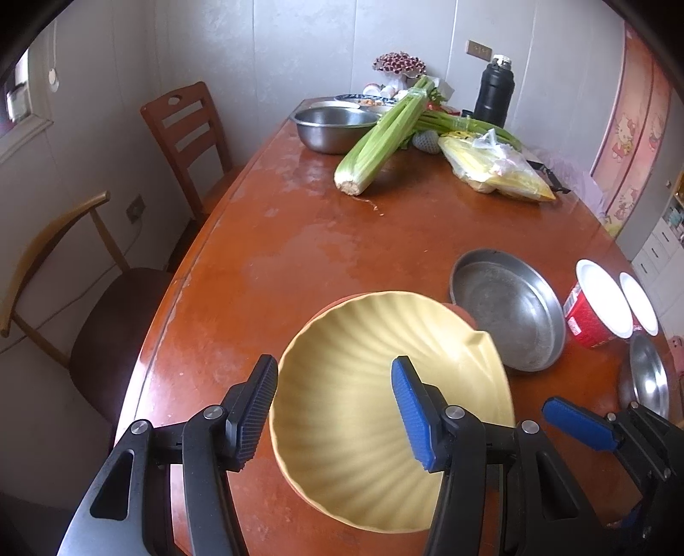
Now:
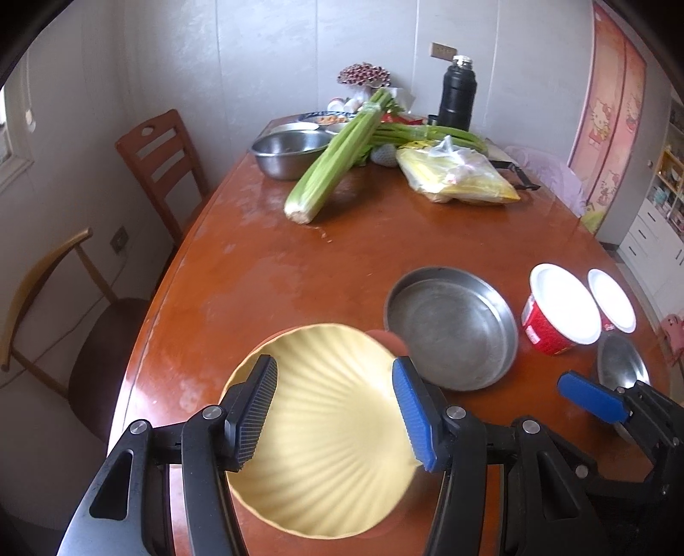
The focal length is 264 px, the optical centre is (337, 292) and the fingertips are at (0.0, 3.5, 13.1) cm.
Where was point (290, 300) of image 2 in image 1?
[344, 268]
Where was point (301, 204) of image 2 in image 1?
[354, 174]
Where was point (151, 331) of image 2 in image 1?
[179, 293]
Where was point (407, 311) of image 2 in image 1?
[465, 290]
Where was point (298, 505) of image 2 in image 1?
[345, 489]
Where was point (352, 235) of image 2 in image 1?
[403, 211]
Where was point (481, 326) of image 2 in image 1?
[530, 313]
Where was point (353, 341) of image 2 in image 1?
[427, 312]
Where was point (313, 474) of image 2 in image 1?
[364, 453]
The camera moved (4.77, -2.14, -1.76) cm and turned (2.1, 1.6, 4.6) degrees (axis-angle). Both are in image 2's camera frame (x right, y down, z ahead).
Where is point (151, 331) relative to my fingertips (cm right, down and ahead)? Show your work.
Match in image 1: (179, 293)
Lens distortion: too large to triangulate
Estimated depth ~ 23.7 cm
Right of the camera ~ -20.6 cm
Down from the camera ~ 4.4 cm
Offset = (right, down, depth) - fingertips = (-20.6, 4.4, 23.7) - (0.0, 3.5, 13.1) = (-20.6, 0.9, 10.6) cm
Would closing now pinch that exact spot? no
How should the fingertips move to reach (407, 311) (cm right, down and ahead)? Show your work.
Match in image 1: (465, 290)
Lens distortion: too large to triangulate
Estimated depth ~ 25.4 cm
Right of the camera ~ 6.9 cm
Down from the camera ~ 1.9 cm
Offset = (right, down, depth) - fingertips = (6.9, 1.9, 25.4) - (0.0, 3.5, 13.1) = (6.9, -1.6, 12.3) cm
Would closing now pinch that exact spot? no
